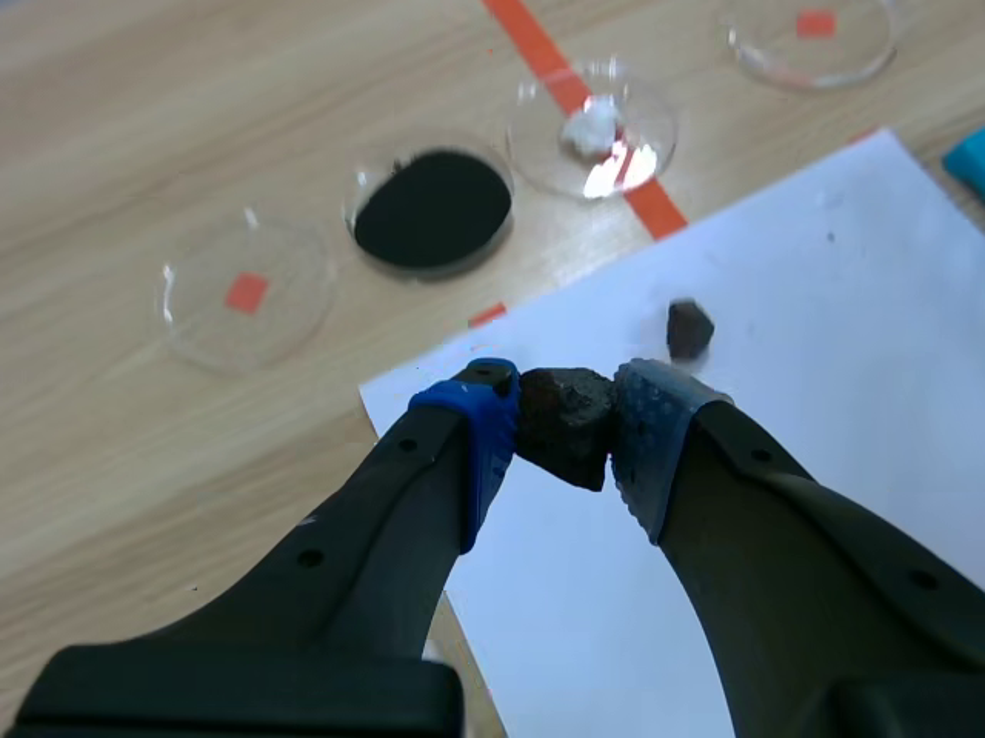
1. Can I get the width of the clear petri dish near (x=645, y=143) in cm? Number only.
9.0
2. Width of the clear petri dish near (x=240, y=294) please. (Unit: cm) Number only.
9.0
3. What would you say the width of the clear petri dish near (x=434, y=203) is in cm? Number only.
9.0
